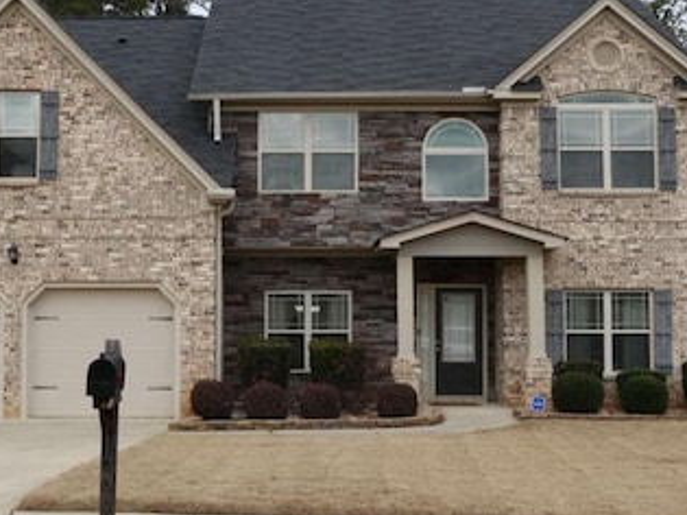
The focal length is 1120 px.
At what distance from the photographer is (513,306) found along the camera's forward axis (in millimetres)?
19641

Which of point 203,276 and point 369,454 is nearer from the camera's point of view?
point 369,454

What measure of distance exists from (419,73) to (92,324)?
7.51 meters

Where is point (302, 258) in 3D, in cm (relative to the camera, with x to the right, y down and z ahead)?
(-75, 2, 2015)

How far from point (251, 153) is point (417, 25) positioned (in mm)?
4804

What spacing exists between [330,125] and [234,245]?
283 centimetres

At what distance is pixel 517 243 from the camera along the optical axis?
18.9 m

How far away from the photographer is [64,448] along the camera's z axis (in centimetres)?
1407

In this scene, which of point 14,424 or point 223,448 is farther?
point 14,424

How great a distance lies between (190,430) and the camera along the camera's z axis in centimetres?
1631

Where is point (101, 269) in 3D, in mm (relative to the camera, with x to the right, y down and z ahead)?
(-3845, 190, 17641)

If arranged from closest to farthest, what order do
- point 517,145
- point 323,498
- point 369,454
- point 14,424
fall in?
point 323,498, point 369,454, point 14,424, point 517,145

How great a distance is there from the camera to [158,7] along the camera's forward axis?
41133 millimetres

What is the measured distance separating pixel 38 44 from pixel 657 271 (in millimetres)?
11254

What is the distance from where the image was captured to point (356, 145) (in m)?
20.2

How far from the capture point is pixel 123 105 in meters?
17.8

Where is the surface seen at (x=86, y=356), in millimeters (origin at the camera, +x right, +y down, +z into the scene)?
(-4128, 1590, 17830)

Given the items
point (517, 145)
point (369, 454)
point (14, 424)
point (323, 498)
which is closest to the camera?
point (323, 498)

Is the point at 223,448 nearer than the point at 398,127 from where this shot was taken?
Yes

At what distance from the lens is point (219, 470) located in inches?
457

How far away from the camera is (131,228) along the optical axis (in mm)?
17707

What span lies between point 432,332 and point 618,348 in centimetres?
328

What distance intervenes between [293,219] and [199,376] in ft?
12.1
